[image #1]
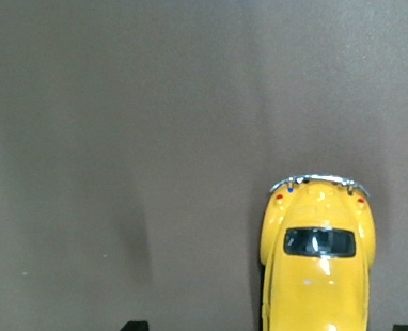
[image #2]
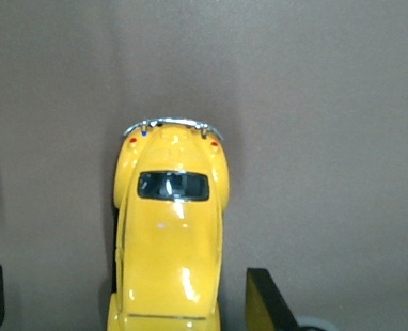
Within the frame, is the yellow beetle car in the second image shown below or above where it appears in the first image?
above
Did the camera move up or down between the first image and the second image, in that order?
down
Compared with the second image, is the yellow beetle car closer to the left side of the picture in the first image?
no
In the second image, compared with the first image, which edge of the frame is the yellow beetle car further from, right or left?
right
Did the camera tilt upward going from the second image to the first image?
yes
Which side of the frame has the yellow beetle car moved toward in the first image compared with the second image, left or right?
right
